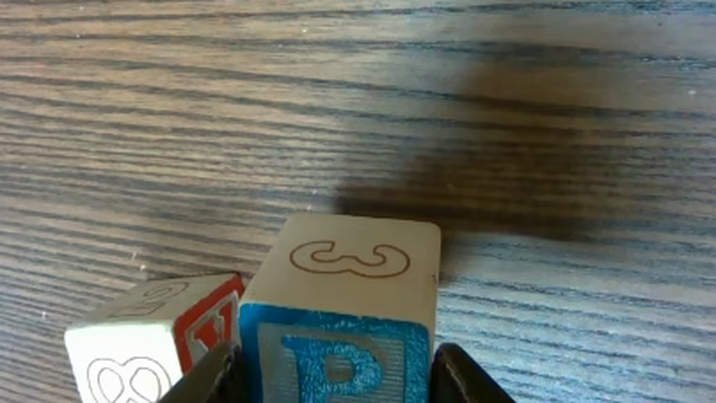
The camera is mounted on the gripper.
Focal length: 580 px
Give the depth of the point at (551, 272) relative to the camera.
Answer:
roughly 12.2 centimetres
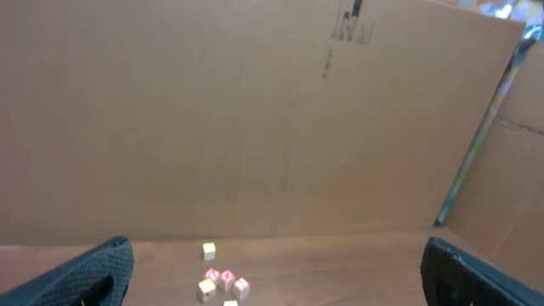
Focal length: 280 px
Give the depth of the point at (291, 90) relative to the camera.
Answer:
roughly 71.4 centimetres
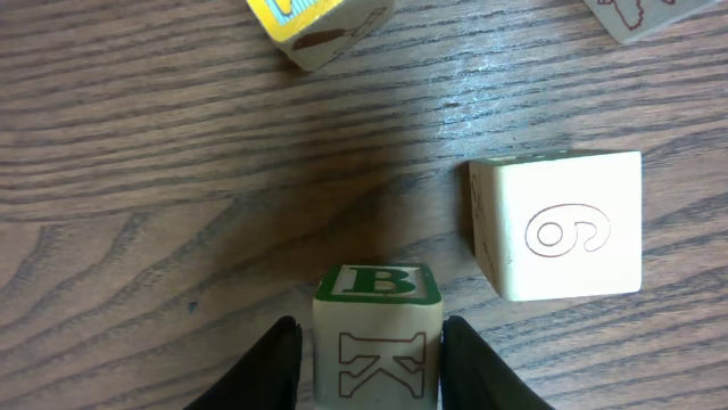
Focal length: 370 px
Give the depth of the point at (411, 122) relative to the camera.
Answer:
roughly 10.5 centimetres
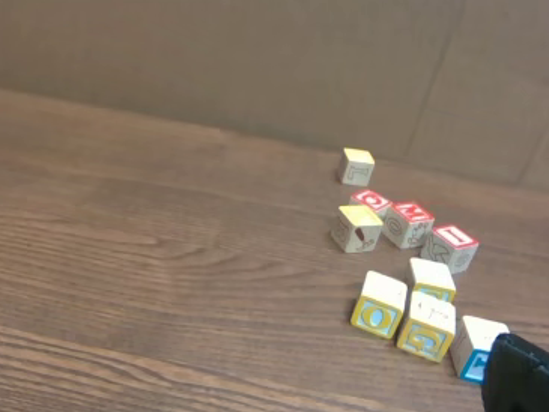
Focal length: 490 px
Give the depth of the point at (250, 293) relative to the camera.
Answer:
roughly 36.5 centimetres
